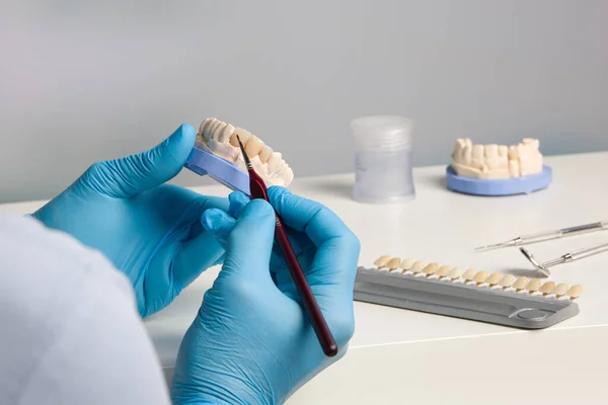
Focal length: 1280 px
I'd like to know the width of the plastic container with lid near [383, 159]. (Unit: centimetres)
4.4 cm
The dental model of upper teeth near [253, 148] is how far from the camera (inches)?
33.6 in
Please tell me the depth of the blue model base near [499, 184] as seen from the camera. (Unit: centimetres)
100.8 cm
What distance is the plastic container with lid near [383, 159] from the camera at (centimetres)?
100.8 cm
